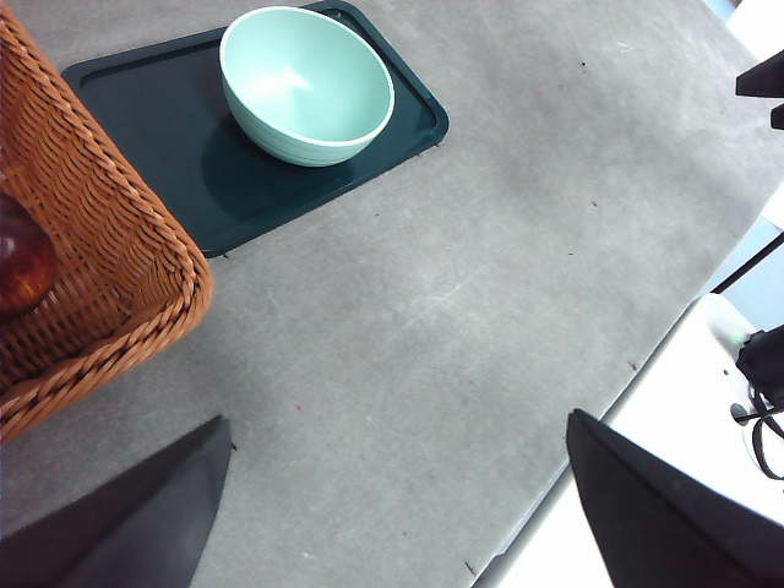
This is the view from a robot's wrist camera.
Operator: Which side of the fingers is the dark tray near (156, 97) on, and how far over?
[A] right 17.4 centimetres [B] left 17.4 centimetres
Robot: [B]
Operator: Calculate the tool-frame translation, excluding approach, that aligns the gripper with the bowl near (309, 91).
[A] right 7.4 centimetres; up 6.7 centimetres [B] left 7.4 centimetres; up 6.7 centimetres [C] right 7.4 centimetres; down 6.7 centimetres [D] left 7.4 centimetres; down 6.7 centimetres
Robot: [B]
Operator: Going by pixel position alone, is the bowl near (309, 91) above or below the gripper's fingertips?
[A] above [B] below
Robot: [A]
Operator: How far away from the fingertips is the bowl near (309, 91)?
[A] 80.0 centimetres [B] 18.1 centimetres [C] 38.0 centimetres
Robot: [C]
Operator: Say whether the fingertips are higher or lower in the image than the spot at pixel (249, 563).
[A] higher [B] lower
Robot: [A]
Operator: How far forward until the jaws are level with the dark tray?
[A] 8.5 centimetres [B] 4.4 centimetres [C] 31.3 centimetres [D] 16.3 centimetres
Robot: [C]
